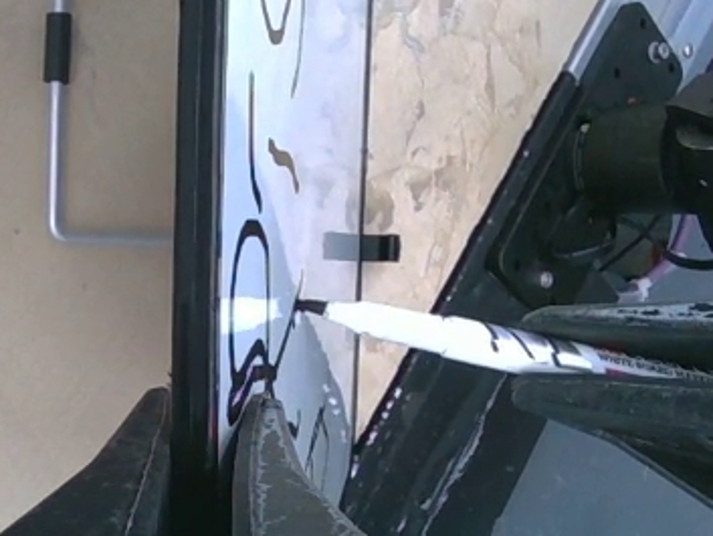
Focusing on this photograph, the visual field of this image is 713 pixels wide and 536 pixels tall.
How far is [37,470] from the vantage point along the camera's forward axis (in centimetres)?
33.5

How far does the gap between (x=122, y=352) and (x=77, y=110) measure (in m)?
0.101

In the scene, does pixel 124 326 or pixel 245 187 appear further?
pixel 124 326

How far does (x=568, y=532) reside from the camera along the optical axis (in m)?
0.553

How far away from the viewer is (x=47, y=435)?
33.7cm

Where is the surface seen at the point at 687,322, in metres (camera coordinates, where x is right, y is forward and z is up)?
(0.072, 0.201, -0.012)

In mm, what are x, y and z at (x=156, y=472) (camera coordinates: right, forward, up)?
(-24, 102, -25)

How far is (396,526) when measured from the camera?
18.13 inches

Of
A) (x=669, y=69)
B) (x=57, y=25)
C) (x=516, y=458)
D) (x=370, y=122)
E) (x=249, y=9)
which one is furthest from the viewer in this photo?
(x=669, y=69)

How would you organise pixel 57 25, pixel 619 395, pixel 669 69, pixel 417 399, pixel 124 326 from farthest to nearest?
pixel 669 69, pixel 417 399, pixel 124 326, pixel 57 25, pixel 619 395

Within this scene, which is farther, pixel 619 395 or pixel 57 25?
pixel 57 25

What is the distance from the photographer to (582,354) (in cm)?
20.9

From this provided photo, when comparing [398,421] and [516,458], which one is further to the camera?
[516,458]

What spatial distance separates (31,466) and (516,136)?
0.318 meters

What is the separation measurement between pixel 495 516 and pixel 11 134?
1.118 ft

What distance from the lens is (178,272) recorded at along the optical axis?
0.112m

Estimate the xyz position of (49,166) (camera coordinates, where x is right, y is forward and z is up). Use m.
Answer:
(-0.121, 0.329, 0.040)

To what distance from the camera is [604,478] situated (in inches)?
22.52

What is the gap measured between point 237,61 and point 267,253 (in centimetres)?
4.1

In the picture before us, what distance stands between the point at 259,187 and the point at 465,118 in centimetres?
35.2

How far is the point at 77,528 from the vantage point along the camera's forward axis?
85 mm

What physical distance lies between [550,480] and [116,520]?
0.482 meters

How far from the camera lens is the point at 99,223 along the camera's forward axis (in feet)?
1.133
